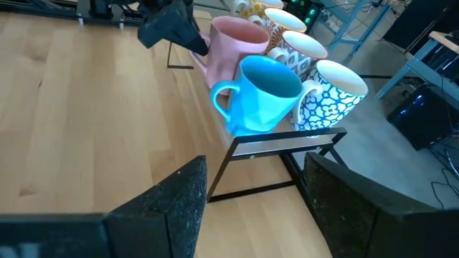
Suppose an object were set at the exact midpoint of the mug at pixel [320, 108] and the handle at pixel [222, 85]. Would it show up right of the mug in the image?
No.
Nudge the handle a little rightward in the picture: are the cup and the handle then further apart or closer together?
Closer together.
With a dark bar growing down from the image's top, would the mug stay uncovered longer than the cup?
Yes.
If the gripper's shell got scuffed by the mug, which side, right or left in the camera's view, would the scuff least likely be on?
Left.
